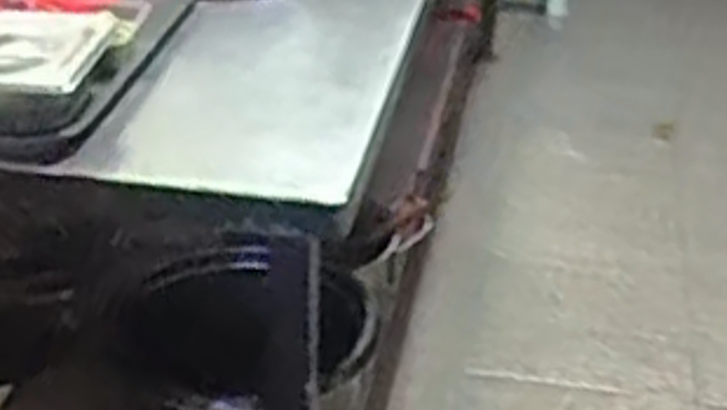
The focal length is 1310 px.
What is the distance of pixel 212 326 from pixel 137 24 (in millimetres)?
299

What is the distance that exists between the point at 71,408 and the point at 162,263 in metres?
0.259

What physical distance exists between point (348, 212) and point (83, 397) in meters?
0.460

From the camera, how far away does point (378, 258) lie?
1550 mm

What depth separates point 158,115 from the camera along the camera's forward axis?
4.121ft

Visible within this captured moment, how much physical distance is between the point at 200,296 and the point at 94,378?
200mm

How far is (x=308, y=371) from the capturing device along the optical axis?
1206 mm

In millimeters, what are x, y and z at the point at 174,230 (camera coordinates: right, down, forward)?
(-169, 23, 1164)

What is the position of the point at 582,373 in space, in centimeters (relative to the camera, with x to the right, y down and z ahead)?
(36.7, 28.3, 221.0)

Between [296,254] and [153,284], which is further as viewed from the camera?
[153,284]

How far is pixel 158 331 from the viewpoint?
50.42 inches

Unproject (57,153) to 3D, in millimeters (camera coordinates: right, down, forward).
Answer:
(-259, -44, 1100)

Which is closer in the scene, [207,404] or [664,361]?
[207,404]

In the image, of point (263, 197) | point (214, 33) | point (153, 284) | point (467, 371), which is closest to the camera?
point (263, 197)

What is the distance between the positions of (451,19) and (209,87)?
1.119 m

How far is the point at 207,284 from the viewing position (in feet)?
3.944

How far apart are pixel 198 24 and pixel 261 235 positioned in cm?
35.5

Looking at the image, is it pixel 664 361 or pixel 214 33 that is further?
pixel 664 361

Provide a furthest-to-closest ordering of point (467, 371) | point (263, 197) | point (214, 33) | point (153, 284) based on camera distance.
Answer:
point (467, 371)
point (214, 33)
point (153, 284)
point (263, 197)

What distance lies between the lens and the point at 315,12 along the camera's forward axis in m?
1.395

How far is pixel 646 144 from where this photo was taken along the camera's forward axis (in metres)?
2.866

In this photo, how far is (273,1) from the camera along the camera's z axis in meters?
1.395

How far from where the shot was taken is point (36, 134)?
3.612 ft
